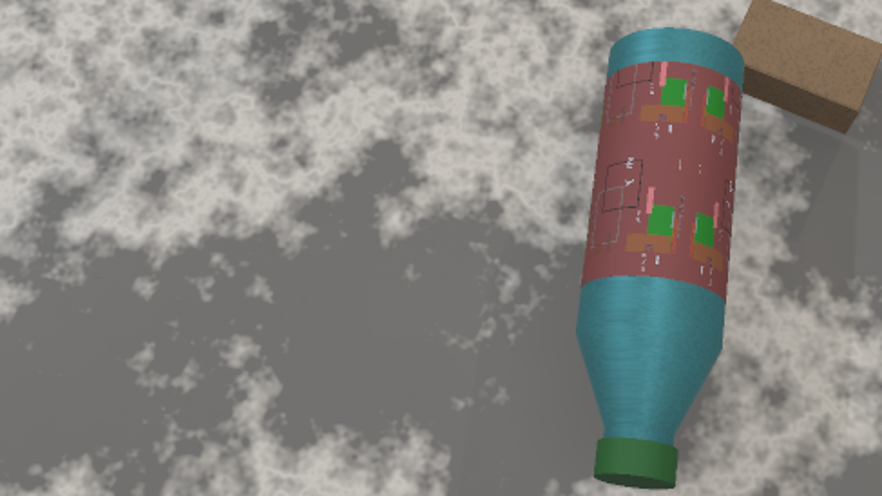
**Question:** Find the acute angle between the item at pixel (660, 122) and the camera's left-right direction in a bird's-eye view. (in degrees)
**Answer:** ~81°.

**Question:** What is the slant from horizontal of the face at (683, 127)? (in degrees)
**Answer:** ~7°.

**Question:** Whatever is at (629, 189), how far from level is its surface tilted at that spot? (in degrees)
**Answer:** ~32°.

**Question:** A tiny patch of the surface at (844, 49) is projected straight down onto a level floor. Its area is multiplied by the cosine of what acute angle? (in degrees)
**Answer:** ~0°.

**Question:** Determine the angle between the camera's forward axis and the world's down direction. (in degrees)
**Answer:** ~19°.

